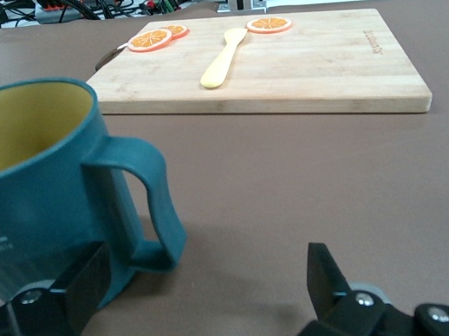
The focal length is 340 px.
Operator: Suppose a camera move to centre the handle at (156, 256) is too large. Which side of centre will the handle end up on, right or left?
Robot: right
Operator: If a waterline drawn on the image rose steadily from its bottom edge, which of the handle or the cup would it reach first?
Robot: the handle
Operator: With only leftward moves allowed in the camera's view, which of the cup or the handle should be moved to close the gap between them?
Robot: the handle
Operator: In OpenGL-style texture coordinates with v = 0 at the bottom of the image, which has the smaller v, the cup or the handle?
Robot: the handle
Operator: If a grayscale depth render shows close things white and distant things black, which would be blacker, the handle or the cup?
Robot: the handle
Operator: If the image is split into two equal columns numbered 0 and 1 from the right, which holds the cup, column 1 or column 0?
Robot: column 1
